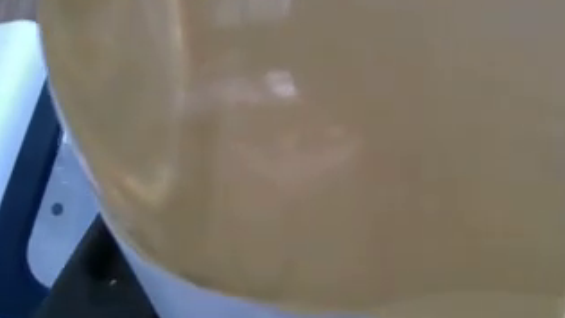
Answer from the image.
Question: Can you tell how far the spot at pixel (x=52, y=209) is from the camera? Roughly is fine.
Answer: 7 inches

Question: I want to know how far the spot at pixel (x=13, y=277) is from the camera. Roughly is fine.
Answer: 7 inches

Question: Compute the depth of the spot at pixel (x=18, y=112) in camera coordinates. Roughly is fine.
Answer: 7 inches

